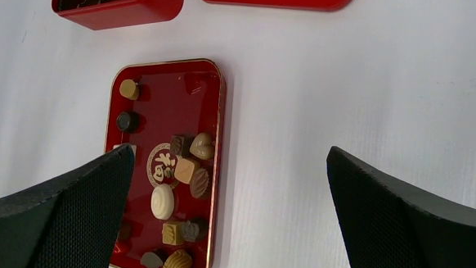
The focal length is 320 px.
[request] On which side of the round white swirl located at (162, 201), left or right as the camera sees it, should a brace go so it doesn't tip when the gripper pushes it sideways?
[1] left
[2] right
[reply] [1] left
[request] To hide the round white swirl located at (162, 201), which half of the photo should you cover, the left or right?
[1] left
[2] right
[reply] [1] left
